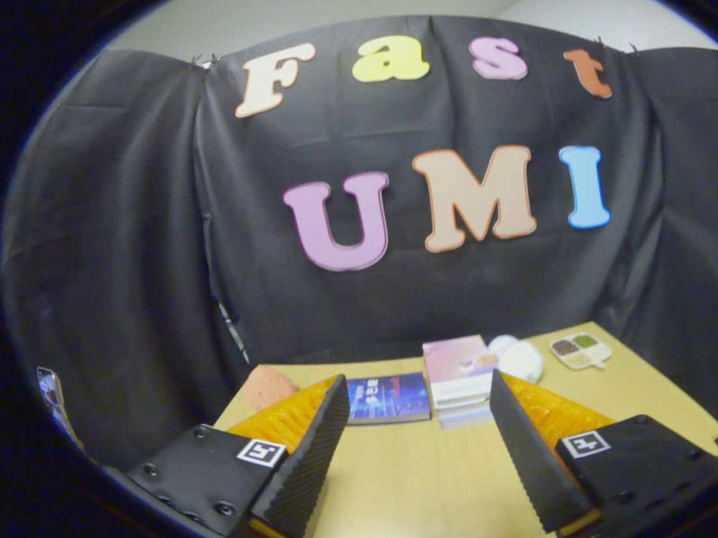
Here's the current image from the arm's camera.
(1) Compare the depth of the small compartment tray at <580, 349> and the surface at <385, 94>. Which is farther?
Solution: surface at <385, 94>
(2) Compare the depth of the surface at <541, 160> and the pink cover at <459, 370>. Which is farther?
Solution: surface at <541, 160>
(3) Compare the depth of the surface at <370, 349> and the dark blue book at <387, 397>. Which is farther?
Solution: surface at <370, 349>
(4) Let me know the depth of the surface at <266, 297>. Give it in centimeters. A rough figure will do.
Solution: 91
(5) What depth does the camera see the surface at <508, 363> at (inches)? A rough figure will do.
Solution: 21
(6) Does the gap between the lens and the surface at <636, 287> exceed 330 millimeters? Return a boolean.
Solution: True
